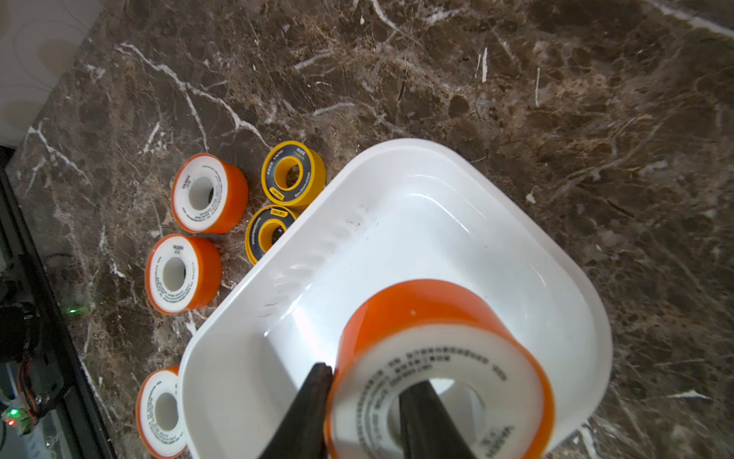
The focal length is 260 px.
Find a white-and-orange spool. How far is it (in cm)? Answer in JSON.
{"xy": [184, 262], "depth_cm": 24.7}
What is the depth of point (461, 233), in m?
0.19
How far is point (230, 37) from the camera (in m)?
0.29
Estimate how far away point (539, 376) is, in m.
0.08
